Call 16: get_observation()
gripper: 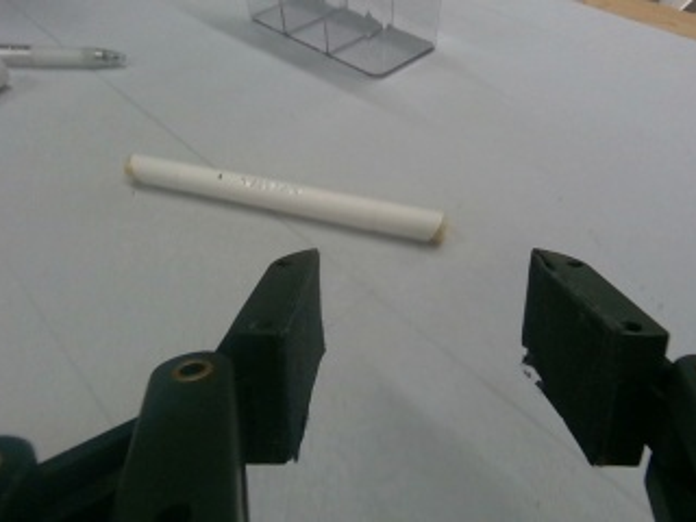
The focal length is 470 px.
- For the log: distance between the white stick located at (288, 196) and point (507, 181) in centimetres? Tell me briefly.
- 10.1 centimetres or so.
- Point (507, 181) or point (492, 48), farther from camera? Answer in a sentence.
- My answer is point (492, 48).
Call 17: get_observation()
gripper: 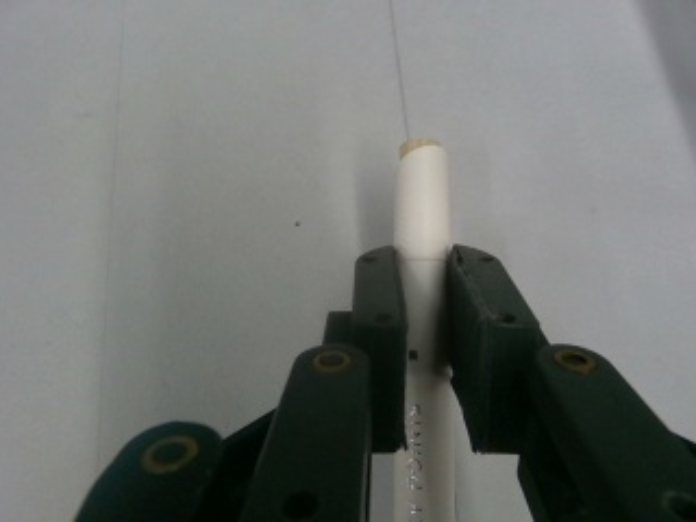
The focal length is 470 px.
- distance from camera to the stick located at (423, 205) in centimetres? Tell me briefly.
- Somewhere near 9.5 centimetres.
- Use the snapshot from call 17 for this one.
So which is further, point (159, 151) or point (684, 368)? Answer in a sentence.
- Point (159, 151) sits farther back.
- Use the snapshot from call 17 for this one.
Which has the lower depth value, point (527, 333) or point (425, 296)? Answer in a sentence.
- Point (527, 333) is closer to the camera.
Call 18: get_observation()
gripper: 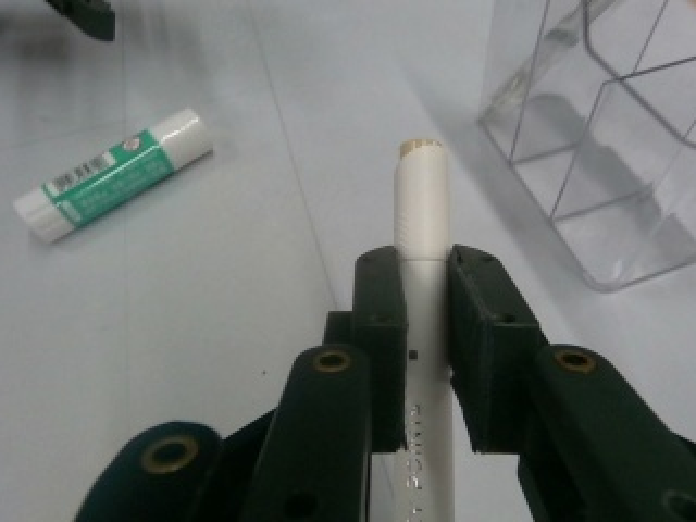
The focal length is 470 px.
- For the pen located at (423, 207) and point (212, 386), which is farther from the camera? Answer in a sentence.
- I'd go with point (212, 386).
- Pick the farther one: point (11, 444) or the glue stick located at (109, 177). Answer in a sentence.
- I think the glue stick located at (109, 177).
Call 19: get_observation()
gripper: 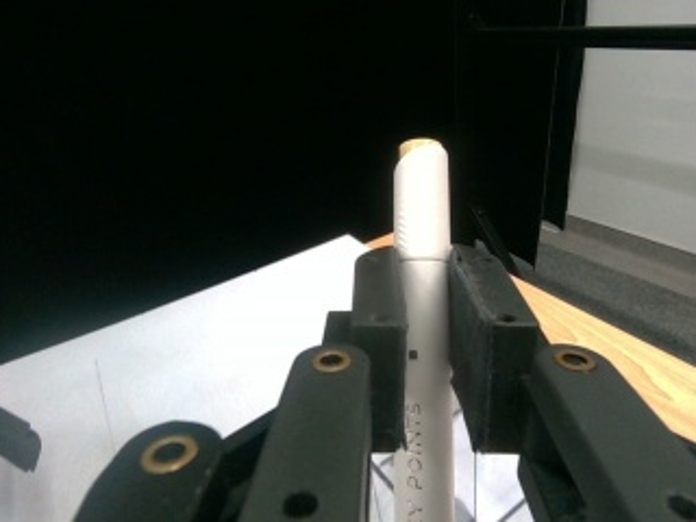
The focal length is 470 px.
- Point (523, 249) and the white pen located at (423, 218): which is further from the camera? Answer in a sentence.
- Point (523, 249) is further away.
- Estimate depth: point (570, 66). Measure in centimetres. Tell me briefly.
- 151.6 centimetres, roughly.
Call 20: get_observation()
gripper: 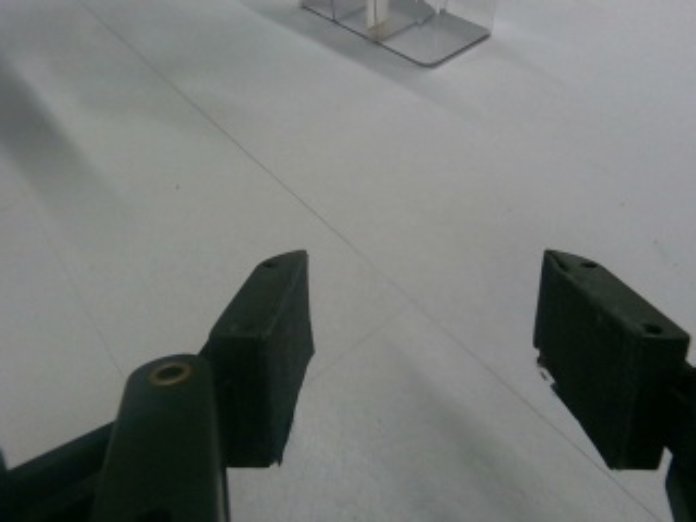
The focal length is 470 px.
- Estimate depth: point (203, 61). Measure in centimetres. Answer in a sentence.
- I'd estimate 29.0 centimetres.
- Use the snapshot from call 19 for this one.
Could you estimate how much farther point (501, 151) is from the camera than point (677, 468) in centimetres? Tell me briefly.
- 124.4 centimetres behind.
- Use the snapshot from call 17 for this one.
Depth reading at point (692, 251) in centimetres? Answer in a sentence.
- The camera is 13.3 centimetres from point (692, 251).
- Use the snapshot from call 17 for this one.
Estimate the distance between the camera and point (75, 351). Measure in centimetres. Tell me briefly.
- 13.7 centimetres from the camera.
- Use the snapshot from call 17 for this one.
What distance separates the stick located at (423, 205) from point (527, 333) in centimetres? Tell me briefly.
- approx 3.5 centimetres
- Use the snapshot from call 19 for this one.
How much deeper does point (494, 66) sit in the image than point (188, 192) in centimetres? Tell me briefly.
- Roughly 34.8 centimetres farther from the camera.
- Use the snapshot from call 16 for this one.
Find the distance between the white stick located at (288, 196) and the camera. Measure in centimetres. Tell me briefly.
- Around 20.0 centimetres.
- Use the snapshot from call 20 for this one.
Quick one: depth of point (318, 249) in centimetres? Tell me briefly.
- Looks like 18.8 centimetres.
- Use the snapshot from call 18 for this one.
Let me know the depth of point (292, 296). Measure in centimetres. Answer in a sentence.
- It's about 21.5 centimetres away.
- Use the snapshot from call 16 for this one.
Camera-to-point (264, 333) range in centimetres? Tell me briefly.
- 7.3 centimetres or so.
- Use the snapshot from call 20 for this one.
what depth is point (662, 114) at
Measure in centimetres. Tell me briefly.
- Around 22.0 centimetres.
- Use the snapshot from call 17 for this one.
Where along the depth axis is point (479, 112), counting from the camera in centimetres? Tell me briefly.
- Looks like 14.9 centimetres.
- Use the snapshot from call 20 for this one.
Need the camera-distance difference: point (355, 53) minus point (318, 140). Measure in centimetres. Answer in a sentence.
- It's 4.8 centimetres farther away.
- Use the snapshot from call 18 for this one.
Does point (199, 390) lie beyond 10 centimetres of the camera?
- yes
